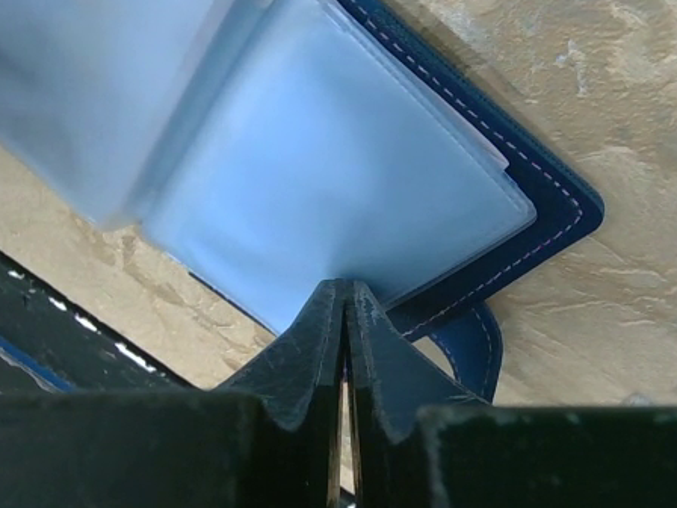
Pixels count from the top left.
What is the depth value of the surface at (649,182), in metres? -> Close to 0.108 metres.
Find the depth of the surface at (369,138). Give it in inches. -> Close to 4.7 inches.
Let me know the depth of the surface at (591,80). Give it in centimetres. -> The surface at (591,80) sits about 10.1 centimetres away.
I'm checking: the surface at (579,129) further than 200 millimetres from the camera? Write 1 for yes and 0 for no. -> 0
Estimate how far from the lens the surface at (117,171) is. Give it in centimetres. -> It's 14.8 centimetres away.
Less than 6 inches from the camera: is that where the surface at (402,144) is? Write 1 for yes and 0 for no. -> 1
